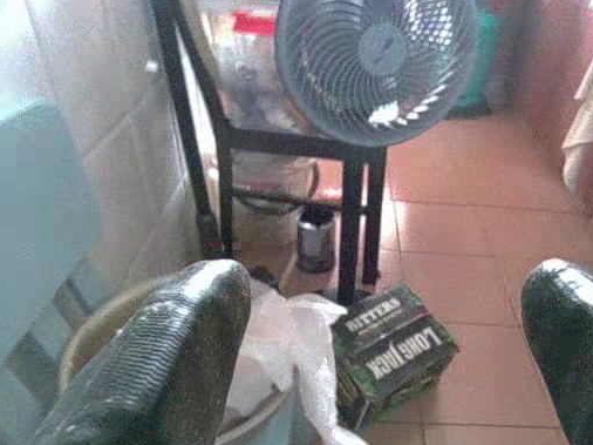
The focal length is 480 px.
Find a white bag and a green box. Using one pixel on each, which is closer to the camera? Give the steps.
White bag: pixel (290, 342), depth ≈ 54.1 cm
Green box: pixel (395, 350), depth ≈ 90.2 cm
Depths: 54.1 < 90.2
Closer: white bag
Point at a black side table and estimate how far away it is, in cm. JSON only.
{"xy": [354, 215], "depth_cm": 87.7}
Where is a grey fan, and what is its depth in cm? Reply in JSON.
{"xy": [377, 48], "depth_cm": 56.5}
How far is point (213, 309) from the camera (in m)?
0.08
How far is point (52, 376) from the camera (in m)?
0.57
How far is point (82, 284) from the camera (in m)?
0.63
